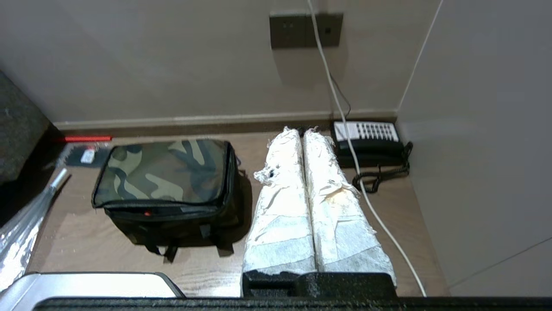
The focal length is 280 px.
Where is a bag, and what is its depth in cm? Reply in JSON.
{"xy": [167, 193], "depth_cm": 65.0}
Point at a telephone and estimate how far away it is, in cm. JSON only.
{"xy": [382, 151], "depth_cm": 82.8}
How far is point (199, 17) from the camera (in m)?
0.658
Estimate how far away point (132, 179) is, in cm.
66.4
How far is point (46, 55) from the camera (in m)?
0.736
